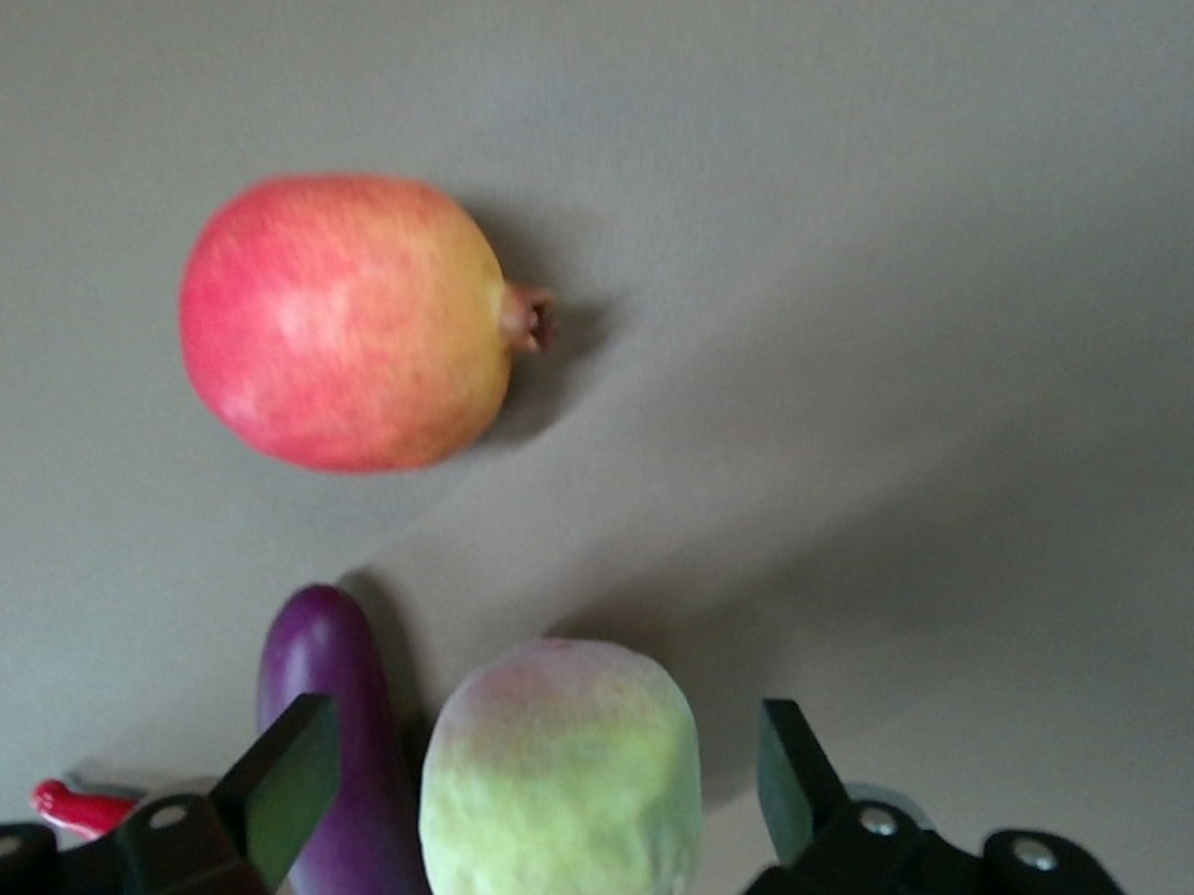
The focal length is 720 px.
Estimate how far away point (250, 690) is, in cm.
25.2
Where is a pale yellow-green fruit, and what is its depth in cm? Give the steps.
Pixel: (562, 772)
Edge pixels: (424, 767), (698, 767)
Size in pixels = 698 - 424 = 274 px
True size ≈ 6.6 cm
Distance = focal length × true size / size in pixels = 720 × 6.6 / 274 = 17.3 cm
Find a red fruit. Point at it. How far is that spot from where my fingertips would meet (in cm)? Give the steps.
Where the fingertips would meet: at (554, 713), depth ≈ 16.4 cm
Red fruit: at (355, 325), depth ≈ 15.0 cm
Ahead = object depth - fingertip depth = 15.0 - 16.4 = -1.4 cm
Right of the fingertips ≈ -4.1 cm
Down from the fingertips ≈ -8.6 cm
Distance = √(ahead² + right² + down²) = √((-1.4)² + (-4.1)² + (-8.6)²) = 9.6 cm
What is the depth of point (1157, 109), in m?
0.178
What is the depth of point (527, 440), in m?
0.220
